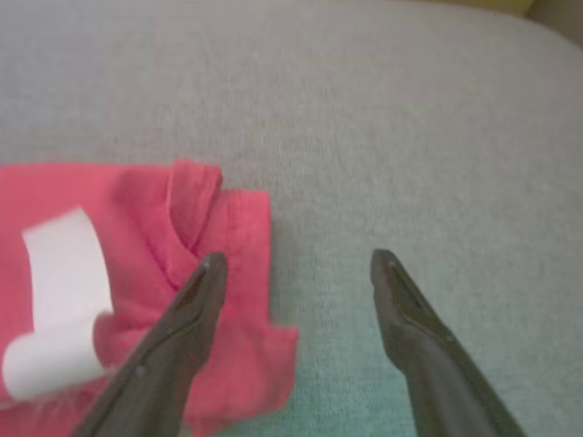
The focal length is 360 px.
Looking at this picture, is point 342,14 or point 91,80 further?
point 342,14

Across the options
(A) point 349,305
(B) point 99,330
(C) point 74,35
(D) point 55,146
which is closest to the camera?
(B) point 99,330

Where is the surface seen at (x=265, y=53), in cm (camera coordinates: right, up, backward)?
(-1.6, 10.3, -23.1)

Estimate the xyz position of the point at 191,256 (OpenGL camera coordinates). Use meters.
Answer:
(-0.035, -0.014, -0.129)

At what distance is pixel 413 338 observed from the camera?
78mm

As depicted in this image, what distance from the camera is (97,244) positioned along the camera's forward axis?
114 mm

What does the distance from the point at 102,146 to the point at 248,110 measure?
0.076 metres

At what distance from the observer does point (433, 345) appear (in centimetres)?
7.5

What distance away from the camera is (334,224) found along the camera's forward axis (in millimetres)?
170

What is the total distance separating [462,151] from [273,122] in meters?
0.106

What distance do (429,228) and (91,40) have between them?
0.736ft

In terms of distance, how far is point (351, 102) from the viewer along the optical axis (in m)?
0.213

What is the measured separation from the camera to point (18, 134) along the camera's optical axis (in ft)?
0.580

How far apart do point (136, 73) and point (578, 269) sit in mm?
254

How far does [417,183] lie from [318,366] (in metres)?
0.105

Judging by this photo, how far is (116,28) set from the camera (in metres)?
0.233

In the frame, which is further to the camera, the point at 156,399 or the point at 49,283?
the point at 49,283

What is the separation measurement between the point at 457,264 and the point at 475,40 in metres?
0.199

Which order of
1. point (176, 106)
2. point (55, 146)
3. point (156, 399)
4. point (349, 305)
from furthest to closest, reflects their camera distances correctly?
point (176, 106), point (55, 146), point (349, 305), point (156, 399)

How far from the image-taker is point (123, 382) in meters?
0.067

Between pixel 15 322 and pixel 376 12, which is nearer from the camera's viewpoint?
pixel 15 322

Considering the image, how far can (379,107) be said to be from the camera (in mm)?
213

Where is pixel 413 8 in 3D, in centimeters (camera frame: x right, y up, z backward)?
(10.0, 17.2, -30.1)
